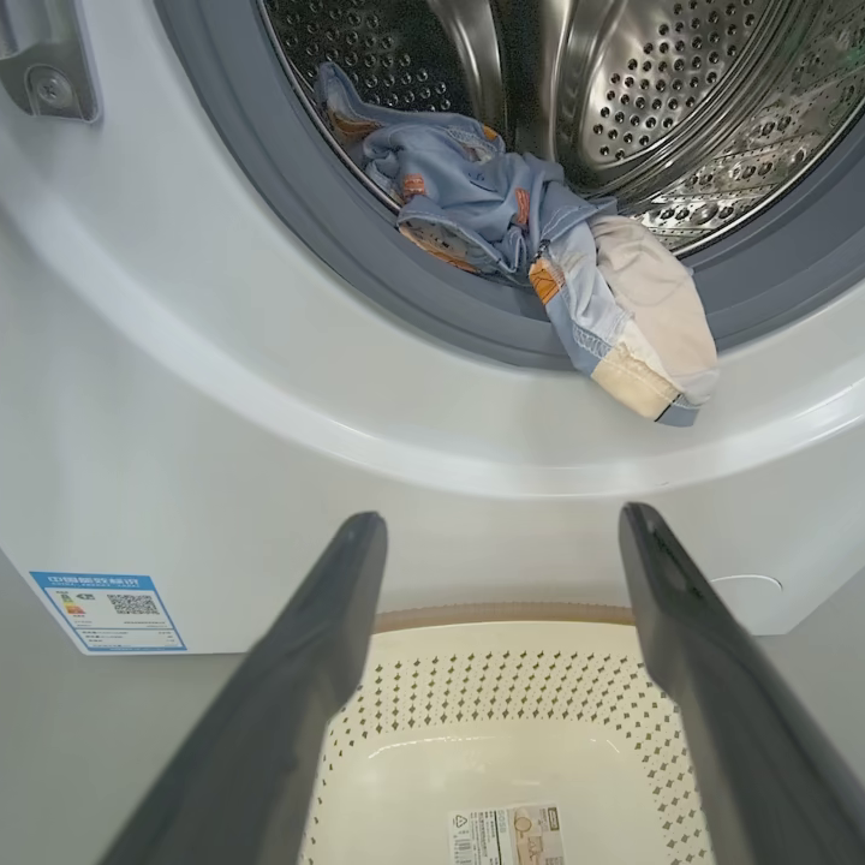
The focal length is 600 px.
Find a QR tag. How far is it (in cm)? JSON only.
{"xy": [496, 833], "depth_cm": 39.1}
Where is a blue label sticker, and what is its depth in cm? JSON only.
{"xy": [112, 608], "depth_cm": 35.3}
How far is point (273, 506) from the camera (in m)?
0.307
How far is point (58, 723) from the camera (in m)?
0.390
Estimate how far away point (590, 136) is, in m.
0.563
